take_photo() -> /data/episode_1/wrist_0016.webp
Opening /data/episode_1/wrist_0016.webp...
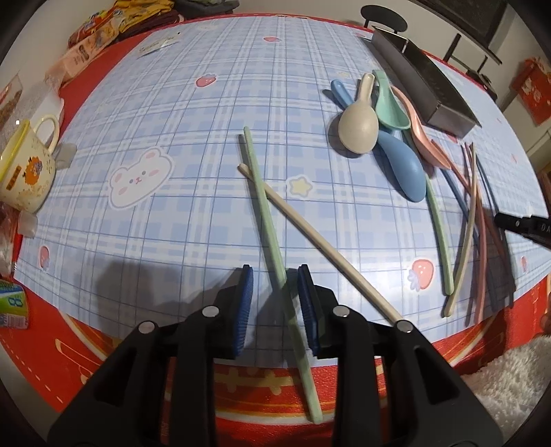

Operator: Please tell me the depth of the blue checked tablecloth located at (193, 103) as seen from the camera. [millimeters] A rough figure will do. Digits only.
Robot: 187
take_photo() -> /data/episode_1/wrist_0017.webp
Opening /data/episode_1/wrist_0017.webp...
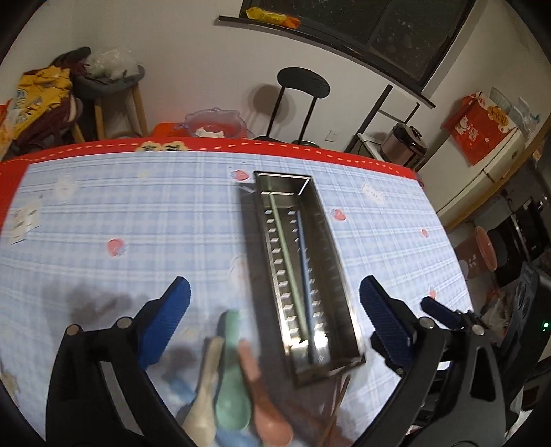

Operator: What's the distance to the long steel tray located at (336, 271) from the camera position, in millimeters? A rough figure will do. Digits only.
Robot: 264
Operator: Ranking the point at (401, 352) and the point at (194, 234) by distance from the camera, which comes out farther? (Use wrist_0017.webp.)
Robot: point at (194, 234)
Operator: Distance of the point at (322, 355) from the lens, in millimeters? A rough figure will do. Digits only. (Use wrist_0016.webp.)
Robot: 62
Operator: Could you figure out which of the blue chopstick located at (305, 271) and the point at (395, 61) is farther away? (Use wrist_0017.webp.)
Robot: point at (395, 61)
